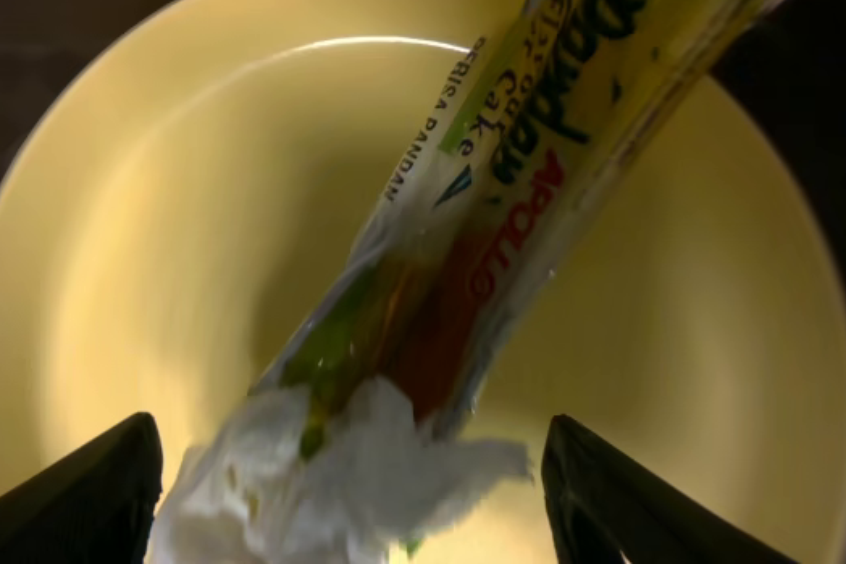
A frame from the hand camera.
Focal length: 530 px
**What forward distance along the tool axis separates the fingertips from the pale-yellow plate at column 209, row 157?
A. 10.6 centimetres
B. 5.9 centimetres**
B.

**What translation, sideways and vertical only, points the jaws at the pale-yellow plate?
A. left 3.4 centimetres; up 4.2 centimetres
B. left 3.4 centimetres; down 4.2 centimetres
C. right 3.4 centimetres; down 4.2 centimetres
D. right 3.4 centimetres; up 4.2 centimetres**
A.

